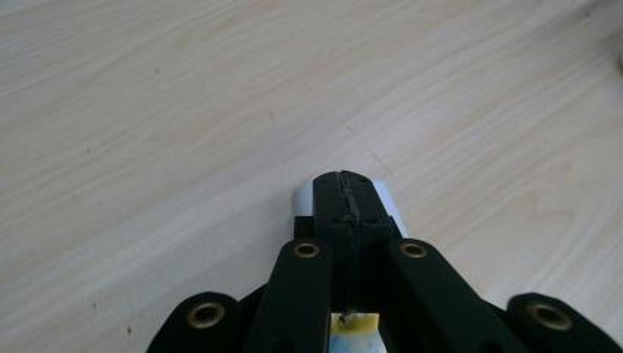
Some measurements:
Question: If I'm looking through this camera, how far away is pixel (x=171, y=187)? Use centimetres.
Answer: That's 18.6 cm.

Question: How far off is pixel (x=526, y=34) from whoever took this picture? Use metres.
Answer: It's 0.262 m away.

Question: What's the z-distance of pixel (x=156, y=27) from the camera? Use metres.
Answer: Somewhere near 0.240 m.

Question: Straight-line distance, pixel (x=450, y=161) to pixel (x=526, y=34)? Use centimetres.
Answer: It's about 15.1 cm.

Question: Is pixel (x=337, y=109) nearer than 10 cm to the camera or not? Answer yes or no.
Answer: No

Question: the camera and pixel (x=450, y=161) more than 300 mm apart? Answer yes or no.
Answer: No

